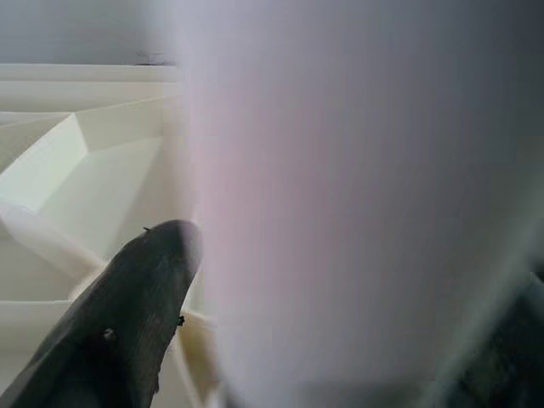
Please tell me the depth of the point at x=133, y=337 as seen from the camera.
=> 6.4 cm
distance from camera to the point at x=325, y=296?
=> 5.9 cm
Distance between the point at x=154, y=278 and the point at x=303, y=73 please
=> 5.0 cm
Estimate how far the point at x=314, y=116 lies from the point at x=177, y=273 in the physical scene.
=> 5.0 cm
The point at x=177, y=273 is further than the point at x=314, y=116 by how much?
=> 3.1 cm
Find the distance between the point at x=517, y=319 and the point at x=325, y=296.
=> 3.7 cm
